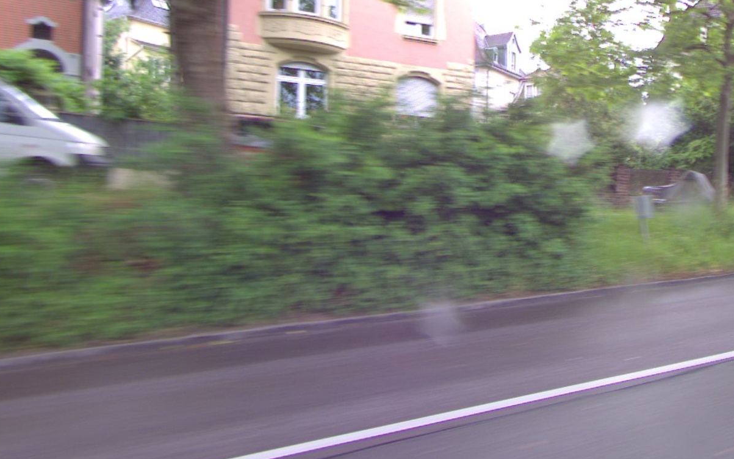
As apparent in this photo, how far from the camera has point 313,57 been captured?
21431mm

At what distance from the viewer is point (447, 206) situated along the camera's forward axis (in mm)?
8172

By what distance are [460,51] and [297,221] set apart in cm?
1823

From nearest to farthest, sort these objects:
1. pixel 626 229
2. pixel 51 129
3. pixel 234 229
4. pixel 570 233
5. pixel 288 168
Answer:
1. pixel 234 229
2. pixel 288 168
3. pixel 570 233
4. pixel 51 129
5. pixel 626 229

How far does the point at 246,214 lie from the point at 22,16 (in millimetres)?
18473

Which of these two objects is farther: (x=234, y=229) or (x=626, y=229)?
(x=626, y=229)

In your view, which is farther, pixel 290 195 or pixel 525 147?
pixel 525 147

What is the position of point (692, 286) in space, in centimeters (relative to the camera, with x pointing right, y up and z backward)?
(511, -89, -893)

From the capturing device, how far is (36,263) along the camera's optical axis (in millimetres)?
5852

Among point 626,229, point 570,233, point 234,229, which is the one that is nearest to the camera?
point 234,229

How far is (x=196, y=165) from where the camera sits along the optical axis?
716 cm

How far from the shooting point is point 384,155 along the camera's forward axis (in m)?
7.76

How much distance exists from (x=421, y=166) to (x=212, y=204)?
2.43 m

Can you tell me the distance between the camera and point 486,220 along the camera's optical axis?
339 inches

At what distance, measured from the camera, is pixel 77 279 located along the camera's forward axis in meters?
6.70

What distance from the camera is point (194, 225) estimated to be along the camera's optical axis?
660 centimetres

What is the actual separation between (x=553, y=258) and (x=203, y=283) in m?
4.75

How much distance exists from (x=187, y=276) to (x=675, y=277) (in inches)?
298

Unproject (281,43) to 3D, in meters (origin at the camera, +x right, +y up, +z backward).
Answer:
(-2.91, 6.20, -20.98)

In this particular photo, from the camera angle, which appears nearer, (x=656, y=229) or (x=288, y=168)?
(x=288, y=168)

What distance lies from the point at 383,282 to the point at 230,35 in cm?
1534

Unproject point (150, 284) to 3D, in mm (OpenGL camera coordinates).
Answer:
(-2156, -516, -6542)

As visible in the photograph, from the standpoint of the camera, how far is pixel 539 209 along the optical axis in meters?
8.74
